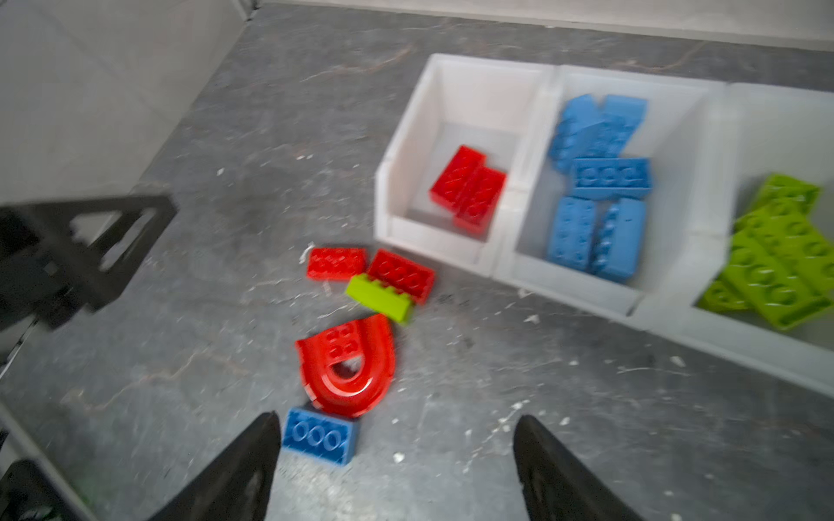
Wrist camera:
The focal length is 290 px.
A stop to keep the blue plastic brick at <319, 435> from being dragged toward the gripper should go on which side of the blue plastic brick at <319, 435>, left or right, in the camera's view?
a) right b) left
a
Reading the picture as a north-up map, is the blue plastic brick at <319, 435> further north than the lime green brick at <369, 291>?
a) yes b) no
b
